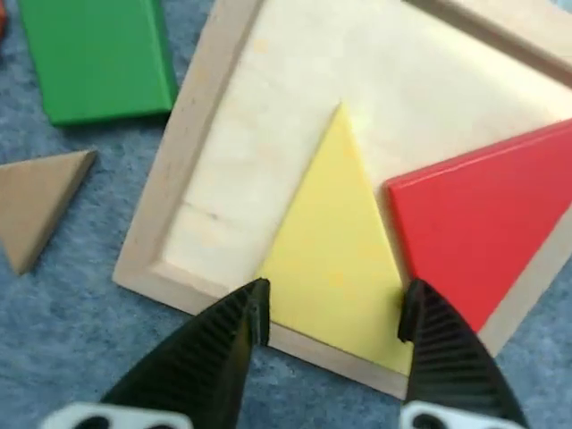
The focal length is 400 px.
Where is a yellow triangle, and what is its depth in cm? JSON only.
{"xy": [335, 258], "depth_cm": 12.1}
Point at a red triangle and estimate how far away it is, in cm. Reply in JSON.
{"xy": [483, 232], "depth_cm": 11.5}
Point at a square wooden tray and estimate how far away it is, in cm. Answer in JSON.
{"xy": [183, 143], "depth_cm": 11.0}
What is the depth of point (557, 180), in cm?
11.1
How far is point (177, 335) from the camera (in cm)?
9.6
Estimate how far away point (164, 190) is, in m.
0.114
